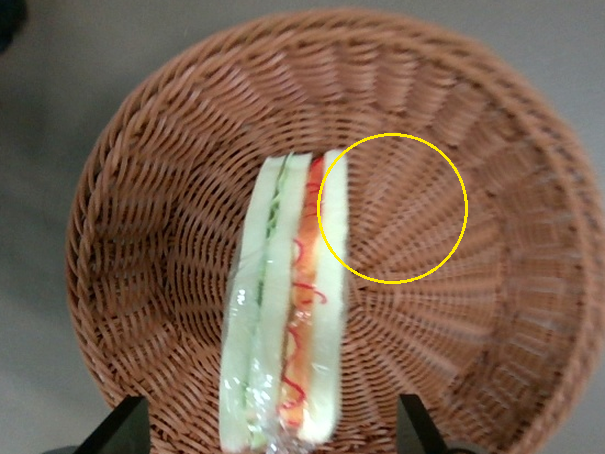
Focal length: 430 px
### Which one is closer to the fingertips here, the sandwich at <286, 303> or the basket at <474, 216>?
The sandwich

